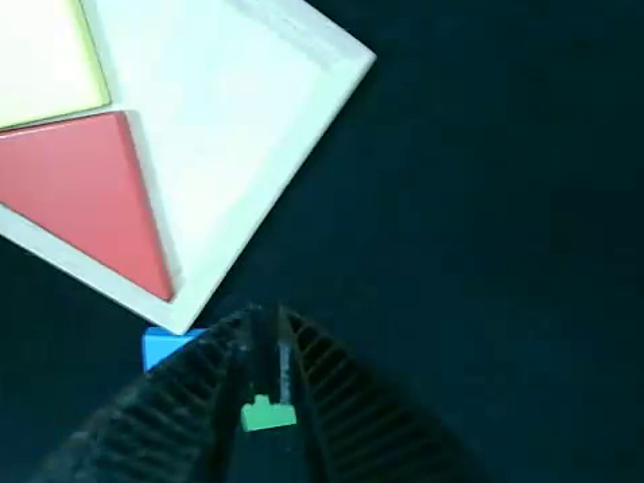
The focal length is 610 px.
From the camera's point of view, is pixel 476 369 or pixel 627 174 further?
pixel 476 369

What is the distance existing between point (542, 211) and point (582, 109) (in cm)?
3.7

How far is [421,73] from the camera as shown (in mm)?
201

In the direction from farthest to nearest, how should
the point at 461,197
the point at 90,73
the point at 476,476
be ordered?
the point at 461,197 → the point at 90,73 → the point at 476,476

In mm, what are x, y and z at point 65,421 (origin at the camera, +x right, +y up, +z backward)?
(-103, -73, -245)

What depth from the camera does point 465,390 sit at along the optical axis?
0.247 meters

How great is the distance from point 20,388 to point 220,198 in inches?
4.49

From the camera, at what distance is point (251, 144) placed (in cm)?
20.4

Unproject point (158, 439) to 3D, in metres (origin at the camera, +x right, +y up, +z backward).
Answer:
(-0.025, -0.030, -0.091)

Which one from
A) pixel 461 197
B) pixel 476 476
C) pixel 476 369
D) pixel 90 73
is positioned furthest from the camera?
pixel 476 369

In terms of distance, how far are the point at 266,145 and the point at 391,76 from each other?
1.85 inches

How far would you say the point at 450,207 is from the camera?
218mm

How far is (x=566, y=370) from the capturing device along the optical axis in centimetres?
24.6

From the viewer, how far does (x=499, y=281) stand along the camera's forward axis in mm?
230

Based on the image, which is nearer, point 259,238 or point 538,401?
point 259,238

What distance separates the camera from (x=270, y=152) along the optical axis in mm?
204

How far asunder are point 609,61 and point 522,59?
2.9 cm

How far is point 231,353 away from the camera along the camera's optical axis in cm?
11.2

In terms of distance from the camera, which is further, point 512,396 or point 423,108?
point 512,396

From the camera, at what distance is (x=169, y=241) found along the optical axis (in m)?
0.213

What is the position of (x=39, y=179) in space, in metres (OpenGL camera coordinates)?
(-0.095, 0.021, -0.204)

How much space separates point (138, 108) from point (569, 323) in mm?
176

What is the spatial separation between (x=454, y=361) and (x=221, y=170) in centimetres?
11.7
